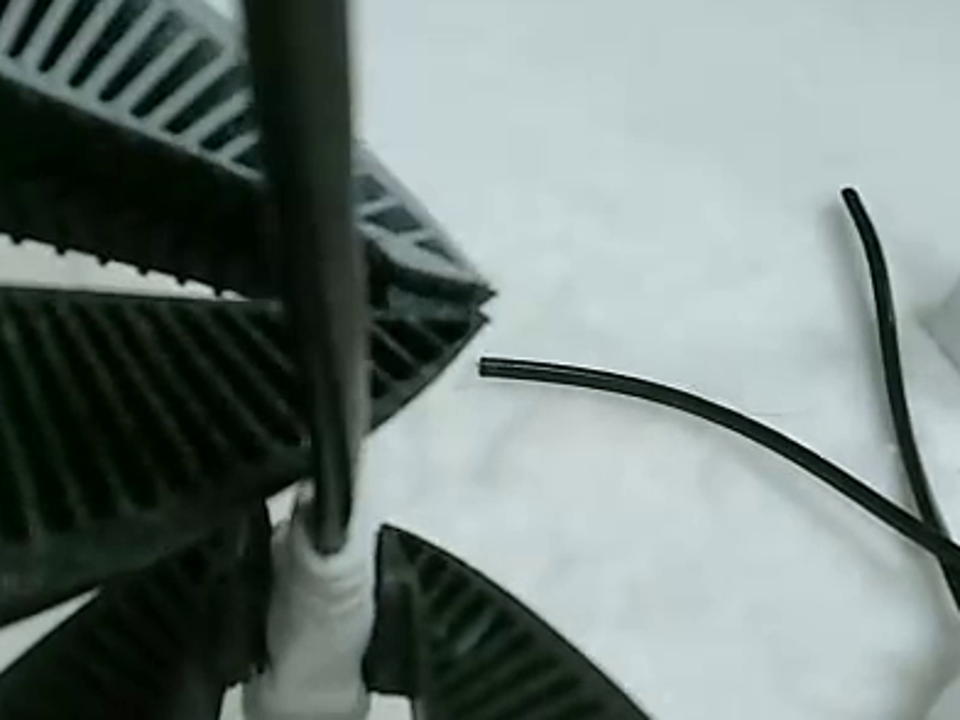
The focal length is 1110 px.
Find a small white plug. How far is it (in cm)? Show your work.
Pixel: (302, 655)
Endpoints: (267, 617), (372, 623)
Size in the image = sqrt((372 - 267)^2 + (623 - 617)^2) = 105 px
Real size ≈ 1.2 cm
Distance from the camera = focal length * real size / size in the image = 1110 * 1.2 / 105 = 12.7 cm
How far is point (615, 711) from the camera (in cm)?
9.5
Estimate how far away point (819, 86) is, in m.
0.331
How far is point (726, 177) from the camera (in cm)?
30.8
